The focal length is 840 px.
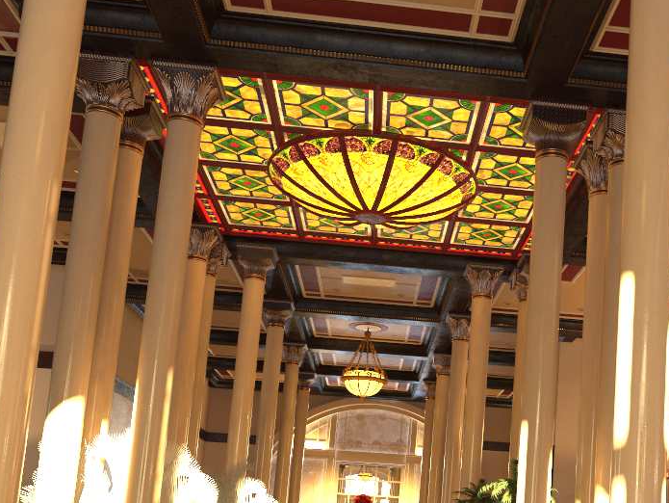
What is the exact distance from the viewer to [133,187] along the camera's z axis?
403 inches

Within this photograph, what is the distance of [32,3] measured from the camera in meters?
5.92

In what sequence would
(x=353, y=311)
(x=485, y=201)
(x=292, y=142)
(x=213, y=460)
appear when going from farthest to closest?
(x=213, y=460) > (x=353, y=311) > (x=485, y=201) > (x=292, y=142)

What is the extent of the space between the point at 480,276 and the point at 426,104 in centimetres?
498

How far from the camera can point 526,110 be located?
9.48m

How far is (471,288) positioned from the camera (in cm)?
1479

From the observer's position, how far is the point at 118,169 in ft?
33.5

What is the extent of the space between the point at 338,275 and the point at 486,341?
154 inches

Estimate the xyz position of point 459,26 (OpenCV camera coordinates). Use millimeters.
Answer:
(1230, -2193, 8821)

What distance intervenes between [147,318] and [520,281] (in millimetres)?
7587

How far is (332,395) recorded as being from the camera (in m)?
29.9

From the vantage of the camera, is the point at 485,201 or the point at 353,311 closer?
the point at 485,201

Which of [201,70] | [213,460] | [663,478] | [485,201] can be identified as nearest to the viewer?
[663,478]

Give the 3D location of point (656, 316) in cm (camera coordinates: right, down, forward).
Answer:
(204, 38, 513)

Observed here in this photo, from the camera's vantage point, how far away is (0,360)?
5.20 m

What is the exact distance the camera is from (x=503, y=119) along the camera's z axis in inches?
410

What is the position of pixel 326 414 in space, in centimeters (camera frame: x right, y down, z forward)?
(-27, 579, 2994)

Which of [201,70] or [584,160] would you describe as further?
[584,160]

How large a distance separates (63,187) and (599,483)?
9.70m

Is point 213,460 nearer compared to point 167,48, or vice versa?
point 167,48

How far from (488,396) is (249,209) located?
17498mm

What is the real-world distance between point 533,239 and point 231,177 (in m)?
5.44

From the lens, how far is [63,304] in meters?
8.90
